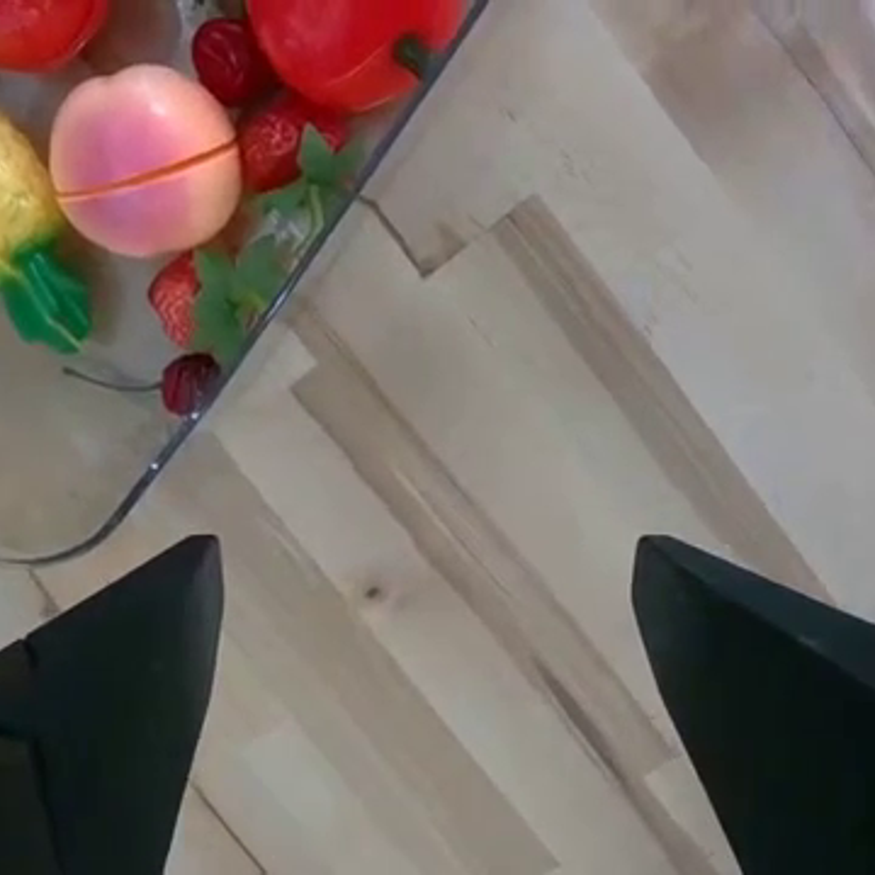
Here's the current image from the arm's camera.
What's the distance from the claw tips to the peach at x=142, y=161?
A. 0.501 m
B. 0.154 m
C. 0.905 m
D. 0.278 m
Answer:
B
